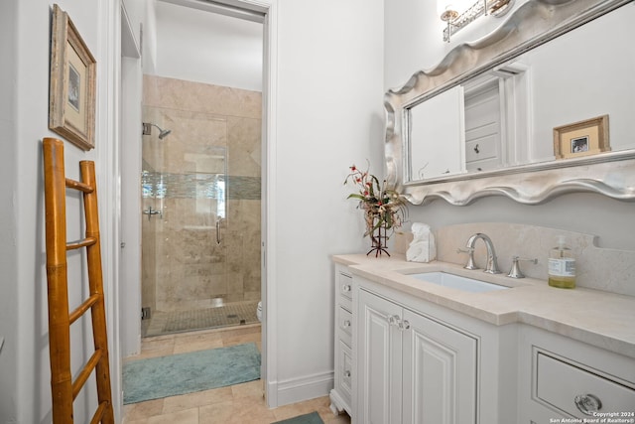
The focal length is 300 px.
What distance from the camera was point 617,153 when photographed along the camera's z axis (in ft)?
3.02

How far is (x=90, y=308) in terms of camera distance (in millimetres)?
1226

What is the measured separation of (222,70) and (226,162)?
1.03 metres

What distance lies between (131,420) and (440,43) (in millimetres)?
2632

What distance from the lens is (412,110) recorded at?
1.86m

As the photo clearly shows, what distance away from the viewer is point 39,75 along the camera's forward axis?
2.72 ft

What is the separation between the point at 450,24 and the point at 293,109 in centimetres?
94

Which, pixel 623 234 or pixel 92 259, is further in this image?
pixel 92 259

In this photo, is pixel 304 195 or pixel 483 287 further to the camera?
pixel 304 195

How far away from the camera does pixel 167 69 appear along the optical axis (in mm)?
3215

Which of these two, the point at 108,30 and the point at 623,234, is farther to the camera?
the point at 108,30

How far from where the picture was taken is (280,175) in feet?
5.91

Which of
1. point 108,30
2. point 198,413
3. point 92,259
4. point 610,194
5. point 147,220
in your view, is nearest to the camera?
point 610,194

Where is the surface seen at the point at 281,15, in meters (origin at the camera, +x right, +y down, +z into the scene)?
(-0.22, -1.18, 1.81)

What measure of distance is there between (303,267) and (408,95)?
1.23m

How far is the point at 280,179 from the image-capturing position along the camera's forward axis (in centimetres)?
180

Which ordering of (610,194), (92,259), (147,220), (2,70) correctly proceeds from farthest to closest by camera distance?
(147,220) > (92,259) > (610,194) > (2,70)

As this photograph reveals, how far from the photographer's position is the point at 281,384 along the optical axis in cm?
176

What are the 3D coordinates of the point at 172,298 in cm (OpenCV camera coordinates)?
(-152, 90, 314)

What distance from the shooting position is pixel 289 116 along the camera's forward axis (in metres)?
1.83

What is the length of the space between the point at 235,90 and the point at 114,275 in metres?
2.58

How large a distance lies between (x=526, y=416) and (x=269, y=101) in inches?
68.9

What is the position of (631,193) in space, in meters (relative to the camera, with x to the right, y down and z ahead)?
(0.92, -0.06, 0.88)
